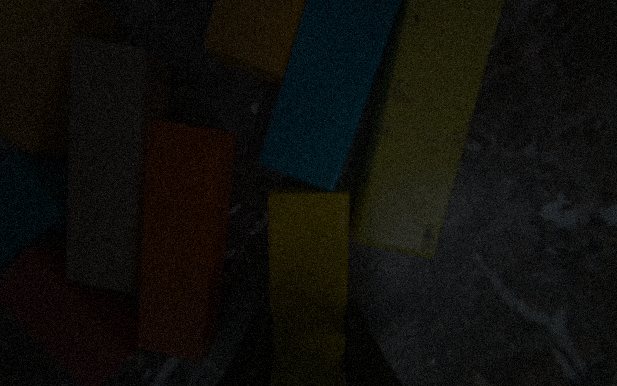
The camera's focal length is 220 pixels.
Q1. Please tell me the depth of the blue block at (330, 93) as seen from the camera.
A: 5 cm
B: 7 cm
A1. B

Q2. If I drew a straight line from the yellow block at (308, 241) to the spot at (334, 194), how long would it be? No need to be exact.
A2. 2 cm.

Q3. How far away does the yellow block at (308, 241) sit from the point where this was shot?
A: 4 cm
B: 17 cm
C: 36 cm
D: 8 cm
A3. D

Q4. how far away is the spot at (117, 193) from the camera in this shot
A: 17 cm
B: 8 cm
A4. B

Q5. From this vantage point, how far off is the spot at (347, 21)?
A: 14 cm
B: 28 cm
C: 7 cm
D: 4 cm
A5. C

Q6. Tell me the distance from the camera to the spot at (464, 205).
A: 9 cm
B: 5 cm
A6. A

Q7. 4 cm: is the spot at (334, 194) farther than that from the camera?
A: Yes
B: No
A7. A

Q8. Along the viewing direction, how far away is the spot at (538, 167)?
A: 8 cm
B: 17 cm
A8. A

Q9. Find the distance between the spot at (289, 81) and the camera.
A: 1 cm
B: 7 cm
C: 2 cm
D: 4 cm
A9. B

